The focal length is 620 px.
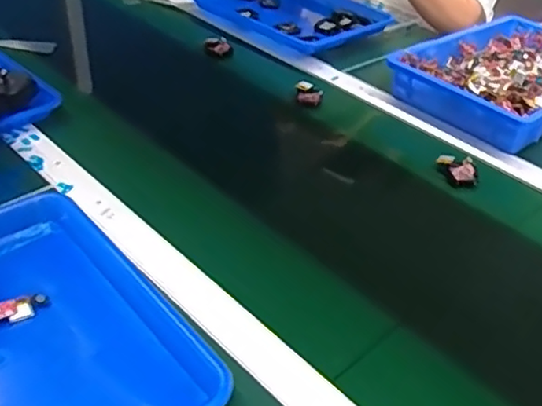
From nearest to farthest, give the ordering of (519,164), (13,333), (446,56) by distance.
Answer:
(13,333) < (519,164) < (446,56)

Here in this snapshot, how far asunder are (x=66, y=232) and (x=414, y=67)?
0.51 m

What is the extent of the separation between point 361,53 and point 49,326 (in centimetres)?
67.1

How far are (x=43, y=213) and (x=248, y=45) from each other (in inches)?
18.91

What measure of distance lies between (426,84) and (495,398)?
45.4 cm

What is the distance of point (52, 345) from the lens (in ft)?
1.84

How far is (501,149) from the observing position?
2.572 feet

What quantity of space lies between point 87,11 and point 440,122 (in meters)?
1.00

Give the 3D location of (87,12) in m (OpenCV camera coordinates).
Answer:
(-0.428, -0.456, 1.517)

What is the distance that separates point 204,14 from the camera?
3.783ft

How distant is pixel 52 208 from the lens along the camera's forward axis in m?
0.67

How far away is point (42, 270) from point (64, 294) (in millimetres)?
43

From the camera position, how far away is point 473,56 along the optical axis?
0.94 meters

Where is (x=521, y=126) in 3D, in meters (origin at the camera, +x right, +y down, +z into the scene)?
(0.320, -0.097, 0.756)

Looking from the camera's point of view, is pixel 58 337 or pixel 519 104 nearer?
pixel 58 337

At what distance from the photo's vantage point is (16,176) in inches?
29.36

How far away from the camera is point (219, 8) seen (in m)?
1.14

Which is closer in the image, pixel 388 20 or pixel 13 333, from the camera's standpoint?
pixel 13 333

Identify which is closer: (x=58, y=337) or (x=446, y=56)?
(x=58, y=337)

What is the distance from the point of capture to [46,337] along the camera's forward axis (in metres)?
0.57

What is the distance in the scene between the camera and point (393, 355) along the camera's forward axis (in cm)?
57.5

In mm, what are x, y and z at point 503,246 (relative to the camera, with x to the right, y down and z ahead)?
(513, 95, 1325)

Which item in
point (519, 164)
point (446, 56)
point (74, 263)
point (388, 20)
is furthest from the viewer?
point (388, 20)
